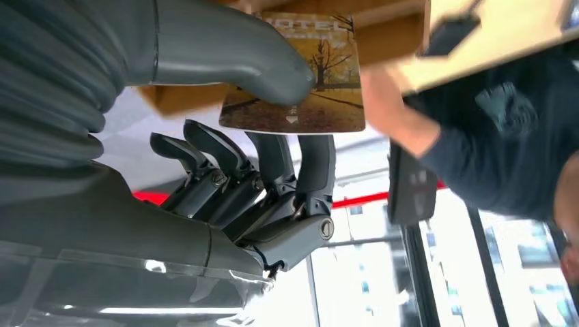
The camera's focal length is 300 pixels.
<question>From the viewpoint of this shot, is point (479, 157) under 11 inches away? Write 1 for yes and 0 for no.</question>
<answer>0</answer>
